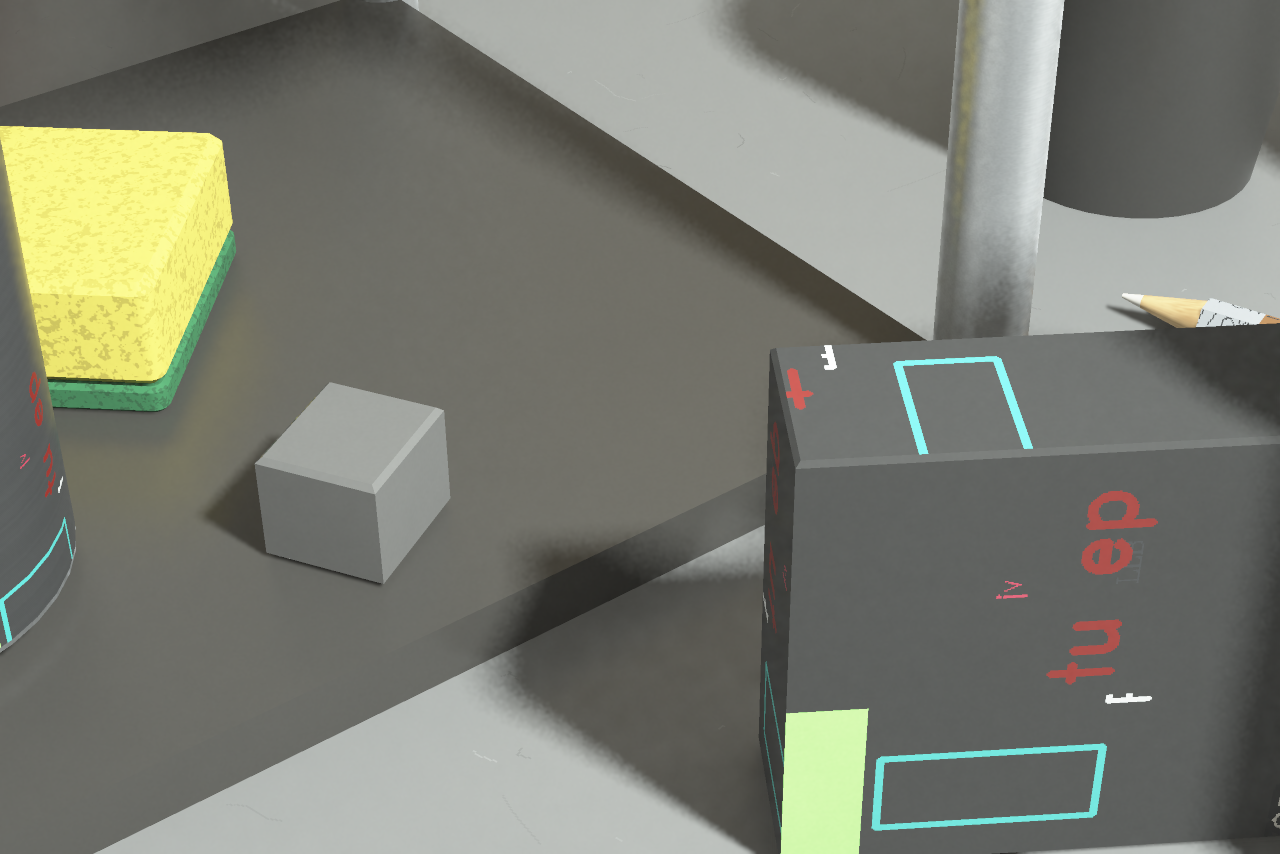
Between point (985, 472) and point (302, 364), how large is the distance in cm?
17.8

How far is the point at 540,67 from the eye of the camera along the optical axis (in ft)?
1.908

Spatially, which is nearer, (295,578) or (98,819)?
(98,819)

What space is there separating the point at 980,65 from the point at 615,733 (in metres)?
0.131

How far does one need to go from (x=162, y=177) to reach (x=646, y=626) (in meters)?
0.136

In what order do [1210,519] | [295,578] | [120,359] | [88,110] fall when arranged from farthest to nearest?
[88,110], [120,359], [295,578], [1210,519]

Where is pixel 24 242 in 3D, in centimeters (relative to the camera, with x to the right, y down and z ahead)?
(-11.6, -3.5, 43.7)

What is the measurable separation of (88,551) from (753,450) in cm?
12.1

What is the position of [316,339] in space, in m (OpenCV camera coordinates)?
(-0.064, -0.017, 0.461)

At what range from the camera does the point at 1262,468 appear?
321mm

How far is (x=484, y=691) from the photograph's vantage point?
0.395m

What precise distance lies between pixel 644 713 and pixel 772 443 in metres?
0.070

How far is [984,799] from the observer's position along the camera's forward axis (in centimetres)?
35.5

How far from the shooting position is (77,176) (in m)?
0.457

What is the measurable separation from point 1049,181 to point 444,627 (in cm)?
20.3

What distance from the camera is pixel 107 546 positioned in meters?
0.409

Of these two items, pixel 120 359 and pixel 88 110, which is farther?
pixel 88 110

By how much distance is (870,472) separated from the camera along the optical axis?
0.317 meters

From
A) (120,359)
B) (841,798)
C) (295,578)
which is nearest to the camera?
(841,798)

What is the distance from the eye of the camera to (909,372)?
0.332m

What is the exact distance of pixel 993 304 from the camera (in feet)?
1.410

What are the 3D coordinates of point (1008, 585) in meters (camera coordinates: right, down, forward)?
(0.053, 0.023, 0.330)
